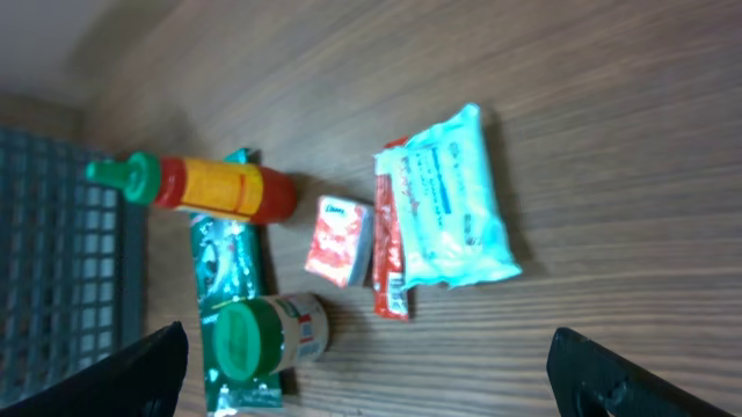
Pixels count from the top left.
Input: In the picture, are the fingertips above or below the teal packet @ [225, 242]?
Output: Below.
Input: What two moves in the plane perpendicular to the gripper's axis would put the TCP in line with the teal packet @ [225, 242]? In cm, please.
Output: left by 16.8, then down by 14.8
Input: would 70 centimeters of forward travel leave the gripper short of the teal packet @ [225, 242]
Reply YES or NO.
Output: NO.
